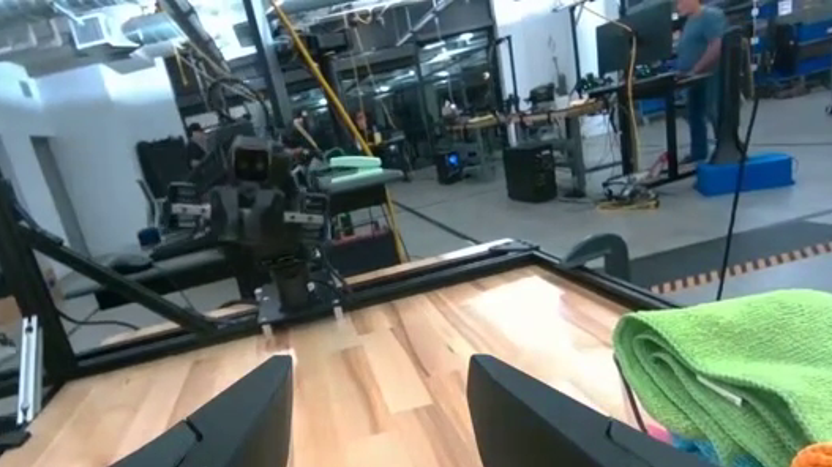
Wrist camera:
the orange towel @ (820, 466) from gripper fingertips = 180 mm
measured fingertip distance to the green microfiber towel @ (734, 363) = 190 mm
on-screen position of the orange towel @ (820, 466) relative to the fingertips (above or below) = below
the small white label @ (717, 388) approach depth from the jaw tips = 87 mm
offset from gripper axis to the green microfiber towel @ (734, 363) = right 156 mm, down 51 mm
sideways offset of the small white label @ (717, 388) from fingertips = right 145 mm
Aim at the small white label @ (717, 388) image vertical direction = down
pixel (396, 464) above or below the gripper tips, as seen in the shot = below
